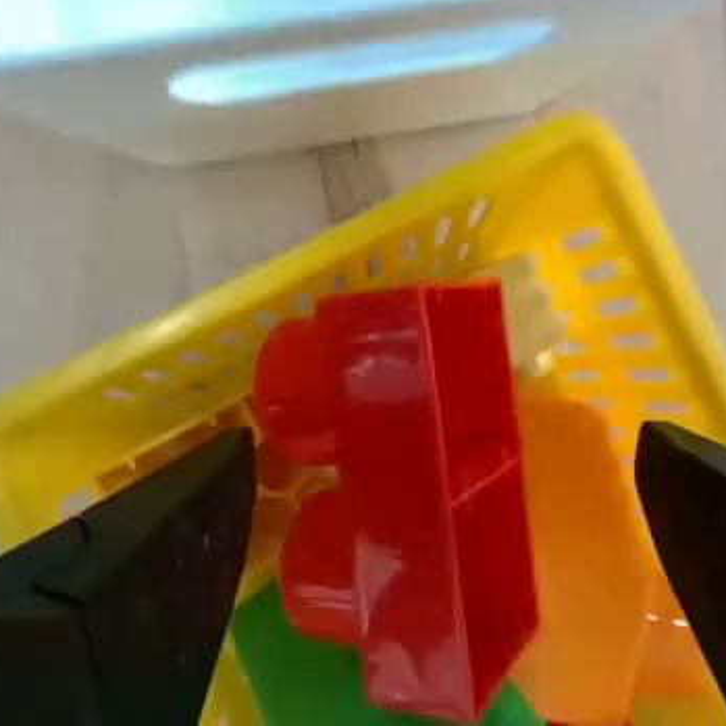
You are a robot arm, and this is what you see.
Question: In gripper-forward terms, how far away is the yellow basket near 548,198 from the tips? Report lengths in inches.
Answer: That'd be 1.1 in.

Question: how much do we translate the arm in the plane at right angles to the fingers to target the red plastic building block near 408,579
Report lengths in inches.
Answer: I'd say 0.4 in left and 0.3 in down.

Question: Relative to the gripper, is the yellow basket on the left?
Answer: No

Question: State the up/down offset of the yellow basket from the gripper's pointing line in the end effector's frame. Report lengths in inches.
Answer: I'd say 1.5 in up.

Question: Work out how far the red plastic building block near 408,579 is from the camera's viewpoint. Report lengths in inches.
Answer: Depth: 3.8 in.

